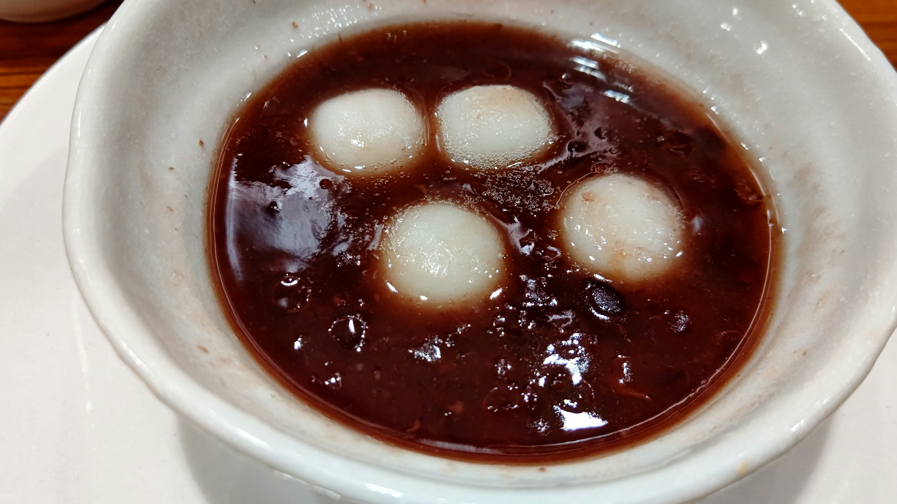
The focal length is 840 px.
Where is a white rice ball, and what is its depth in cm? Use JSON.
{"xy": [442, 255], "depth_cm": 14.3}
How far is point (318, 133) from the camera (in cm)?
15.7
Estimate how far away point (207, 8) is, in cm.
15.2
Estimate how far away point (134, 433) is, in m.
0.131
